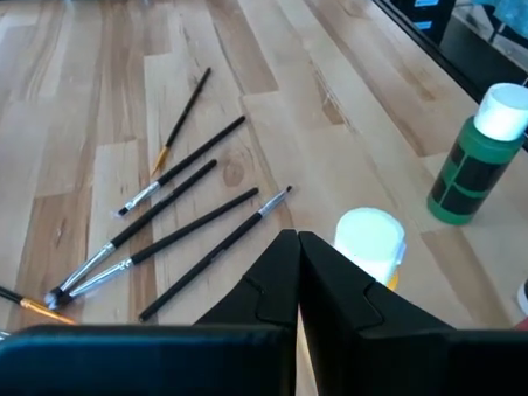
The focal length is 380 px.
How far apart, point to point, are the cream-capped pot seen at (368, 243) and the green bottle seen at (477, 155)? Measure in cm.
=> 12.7 centimetres
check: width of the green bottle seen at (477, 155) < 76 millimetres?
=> yes
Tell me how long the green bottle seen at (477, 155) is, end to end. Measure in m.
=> 0.101 metres
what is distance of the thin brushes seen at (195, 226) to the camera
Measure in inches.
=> 10.5 inches
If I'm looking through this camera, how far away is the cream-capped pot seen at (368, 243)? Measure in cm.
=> 14.3 centimetres
